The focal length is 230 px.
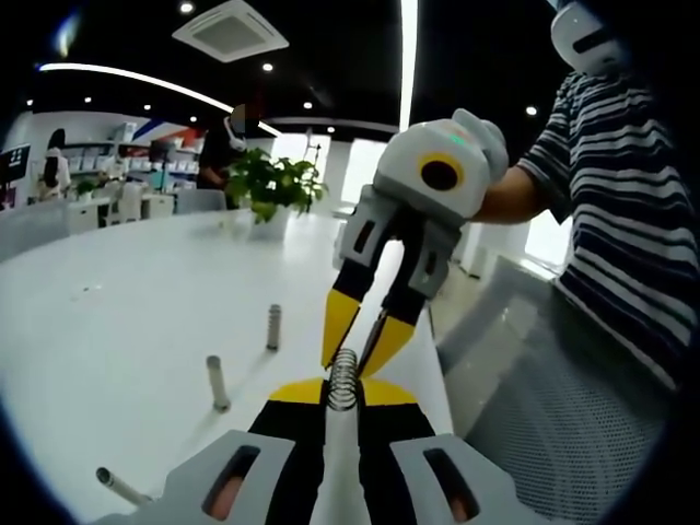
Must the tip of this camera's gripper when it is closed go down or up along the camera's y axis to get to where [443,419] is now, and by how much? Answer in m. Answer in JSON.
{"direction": "down", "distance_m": 0.095}

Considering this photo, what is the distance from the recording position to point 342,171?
448.9 centimetres

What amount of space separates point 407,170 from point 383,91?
12.649 ft

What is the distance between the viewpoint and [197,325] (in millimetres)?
255

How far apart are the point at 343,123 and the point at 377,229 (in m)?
4.789

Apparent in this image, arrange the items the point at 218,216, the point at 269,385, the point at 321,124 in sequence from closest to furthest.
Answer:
the point at 269,385 < the point at 218,216 < the point at 321,124

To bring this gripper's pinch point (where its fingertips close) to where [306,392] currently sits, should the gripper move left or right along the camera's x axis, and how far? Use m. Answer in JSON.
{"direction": "left", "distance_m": 0.020}

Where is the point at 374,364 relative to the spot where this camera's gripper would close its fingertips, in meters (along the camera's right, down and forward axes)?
(0.014, -0.001, 0.017)

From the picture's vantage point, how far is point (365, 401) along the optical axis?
0.081 meters

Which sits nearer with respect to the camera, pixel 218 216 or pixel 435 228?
pixel 435 228

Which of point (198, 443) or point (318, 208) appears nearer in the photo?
point (198, 443)

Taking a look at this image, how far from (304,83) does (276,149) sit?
2.086 metres

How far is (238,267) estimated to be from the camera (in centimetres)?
48.4

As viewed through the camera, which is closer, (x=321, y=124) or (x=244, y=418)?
(x=244, y=418)

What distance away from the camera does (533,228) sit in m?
2.856

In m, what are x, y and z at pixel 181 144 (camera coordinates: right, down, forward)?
(-3.522, -2.698, 3.452)

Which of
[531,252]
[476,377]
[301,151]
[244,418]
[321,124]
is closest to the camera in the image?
[244,418]

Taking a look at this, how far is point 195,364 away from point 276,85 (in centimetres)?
435.9

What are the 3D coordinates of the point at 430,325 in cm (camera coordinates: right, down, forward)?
(15.3, 9.8, 39.2)

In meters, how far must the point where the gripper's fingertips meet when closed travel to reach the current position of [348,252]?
0.079

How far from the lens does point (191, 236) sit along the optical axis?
2.123 ft

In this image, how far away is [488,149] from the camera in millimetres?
116

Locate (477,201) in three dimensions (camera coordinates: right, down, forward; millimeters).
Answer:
(87, -46, 130)

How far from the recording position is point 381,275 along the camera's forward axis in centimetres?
62.9

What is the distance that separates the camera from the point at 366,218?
0.159 metres

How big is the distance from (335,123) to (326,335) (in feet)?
16.040

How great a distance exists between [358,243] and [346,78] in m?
3.789
